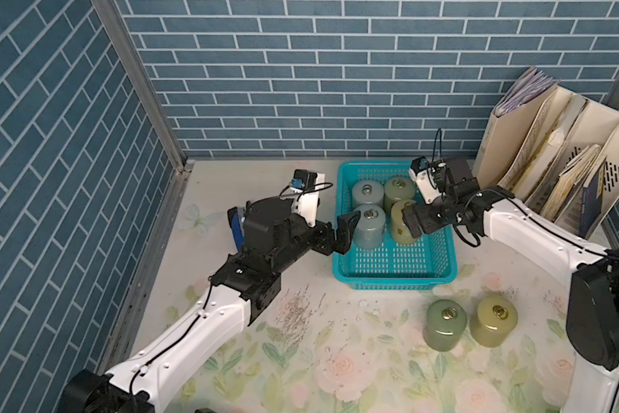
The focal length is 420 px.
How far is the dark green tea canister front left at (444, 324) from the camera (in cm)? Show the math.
Edge pixels: (425, 315), (462, 334)
True span ~ 8.3 cm
Span in pixels = sqrt((462 - 425)**2 + (334 - 315)**2) = 42 px
Depth = focal length * true span / span in pixels = 420 * 8.3 / 42 = 83.0 cm
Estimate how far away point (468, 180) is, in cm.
74.4
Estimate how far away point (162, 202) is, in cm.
119.2
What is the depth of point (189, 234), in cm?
107.5
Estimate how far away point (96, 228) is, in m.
0.89
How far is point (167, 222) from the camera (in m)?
1.12
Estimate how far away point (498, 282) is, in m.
0.99
